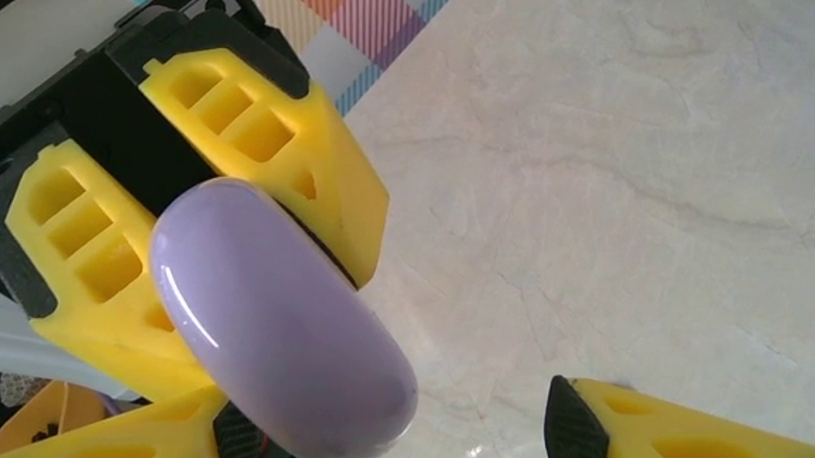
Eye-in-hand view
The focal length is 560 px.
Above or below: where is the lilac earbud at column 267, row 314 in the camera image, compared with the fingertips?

above

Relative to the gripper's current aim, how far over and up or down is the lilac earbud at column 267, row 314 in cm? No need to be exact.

2 centimetres to the left; 3 centimetres up

